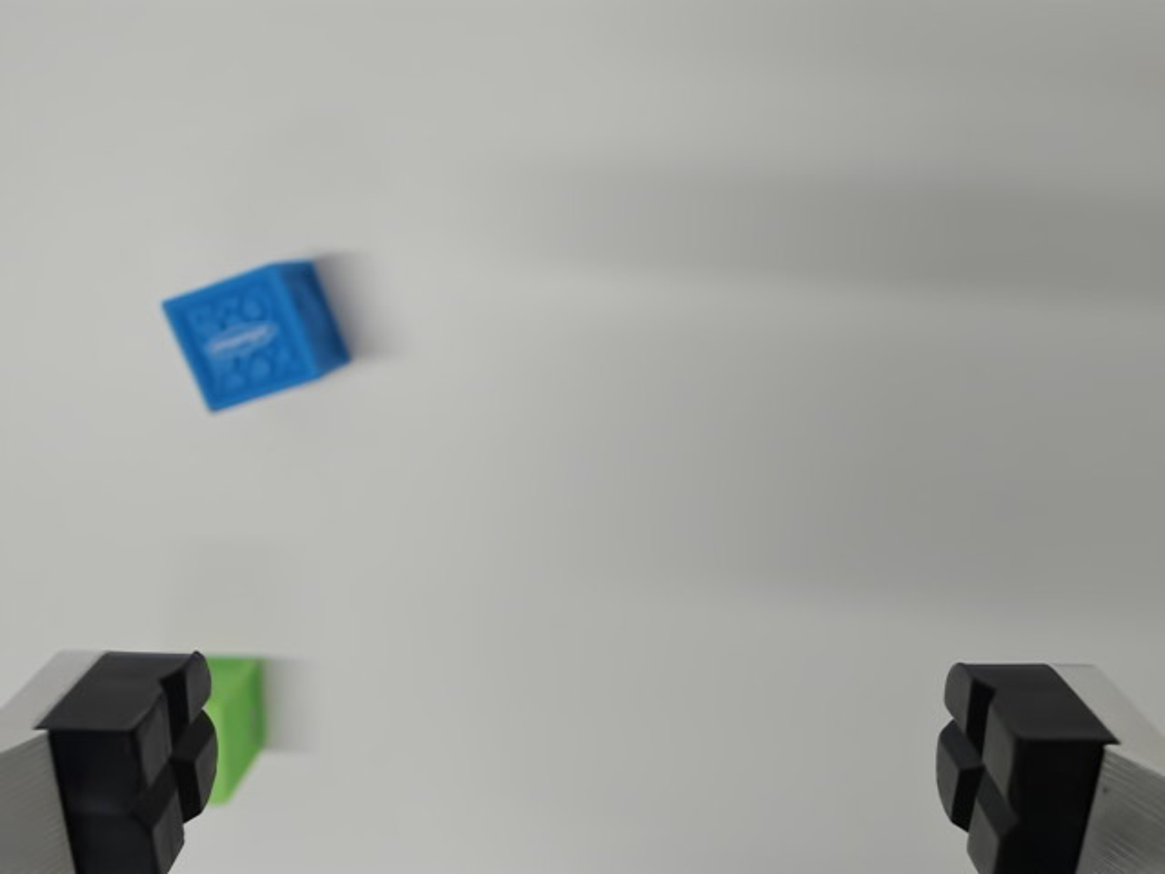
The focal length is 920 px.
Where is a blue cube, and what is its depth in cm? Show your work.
Pixel: (257, 332)
Endpoints: (186, 358), (328, 309)
Apparent span = sqrt((328 - 186)^2 + (358 - 309)^2) = 150 px
Actual span: about 6.7 cm
Distance = focal length * actual span / apparent span = 920 * 6.7 / 150 = 41.1 cm
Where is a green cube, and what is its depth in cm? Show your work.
Pixel: (237, 711)
Endpoints: (235, 658), (235, 789)
Apparent span = 789 - 658 = 131 px
Actual span: about 6.5 cm
Distance = focal length * actual span / apparent span = 920 * 6.5 / 131 = 45.6 cm
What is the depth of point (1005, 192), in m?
0.441
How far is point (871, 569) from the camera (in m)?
0.481
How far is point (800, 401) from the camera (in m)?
0.463
